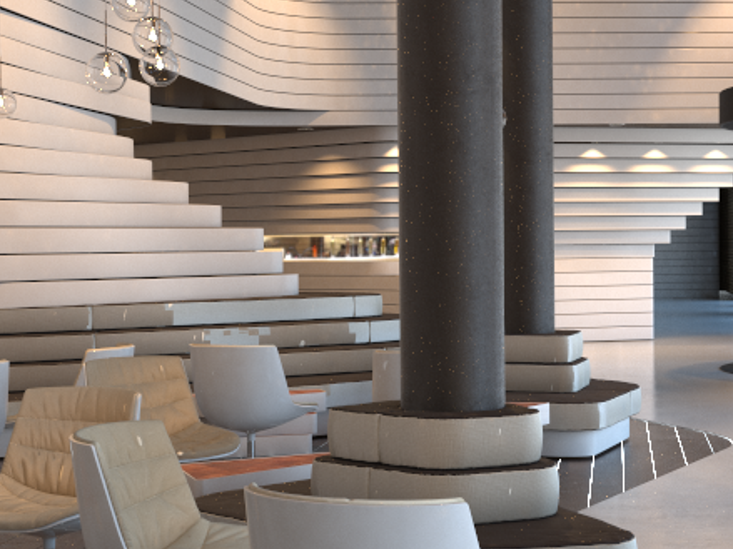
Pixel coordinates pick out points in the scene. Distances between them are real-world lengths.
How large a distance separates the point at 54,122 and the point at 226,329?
1936 millimetres

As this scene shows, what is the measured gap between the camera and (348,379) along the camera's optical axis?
10114 mm

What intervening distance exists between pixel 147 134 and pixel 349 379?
905 cm

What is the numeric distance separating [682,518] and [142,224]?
5134 mm

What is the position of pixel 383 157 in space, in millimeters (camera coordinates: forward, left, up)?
(18020, -203, 1427)

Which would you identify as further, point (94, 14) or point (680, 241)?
point (680, 241)

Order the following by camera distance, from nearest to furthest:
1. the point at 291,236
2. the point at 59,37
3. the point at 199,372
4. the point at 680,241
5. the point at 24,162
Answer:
1. the point at 199,372
2. the point at 24,162
3. the point at 59,37
4. the point at 291,236
5. the point at 680,241

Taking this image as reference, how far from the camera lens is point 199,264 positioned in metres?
10.8

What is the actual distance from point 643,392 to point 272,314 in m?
3.63

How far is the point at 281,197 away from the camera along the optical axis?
1891 cm

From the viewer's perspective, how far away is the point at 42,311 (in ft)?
31.9

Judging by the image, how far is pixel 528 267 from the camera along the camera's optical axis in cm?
947

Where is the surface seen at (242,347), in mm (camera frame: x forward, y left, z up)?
(7962, 669, -398)

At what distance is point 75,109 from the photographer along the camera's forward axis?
10903mm

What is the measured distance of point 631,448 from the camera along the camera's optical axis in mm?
9271

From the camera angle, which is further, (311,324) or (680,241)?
(680,241)

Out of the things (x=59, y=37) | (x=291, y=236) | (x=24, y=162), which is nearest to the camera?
(x=24, y=162)

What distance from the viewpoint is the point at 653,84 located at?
57.6 feet

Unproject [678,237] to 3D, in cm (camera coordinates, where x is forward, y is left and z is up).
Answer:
(3414, -723, 85)

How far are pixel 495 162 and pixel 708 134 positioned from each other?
14.0 m

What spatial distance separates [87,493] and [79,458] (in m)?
0.10

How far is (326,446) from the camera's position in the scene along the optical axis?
951 cm

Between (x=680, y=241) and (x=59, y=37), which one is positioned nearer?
(x=59, y=37)
